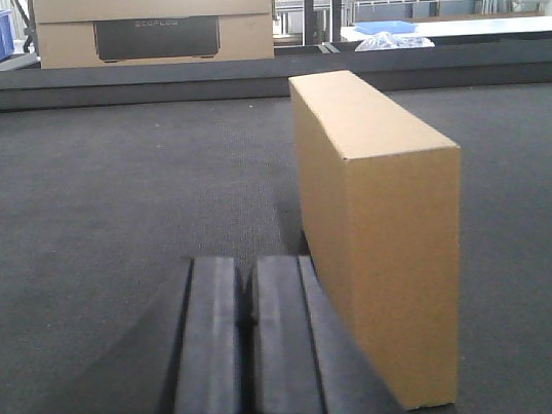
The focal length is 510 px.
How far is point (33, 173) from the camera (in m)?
0.678
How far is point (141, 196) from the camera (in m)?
0.582
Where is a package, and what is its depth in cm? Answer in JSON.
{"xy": [114, 7], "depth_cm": 99.2}
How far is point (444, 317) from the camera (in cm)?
26.7
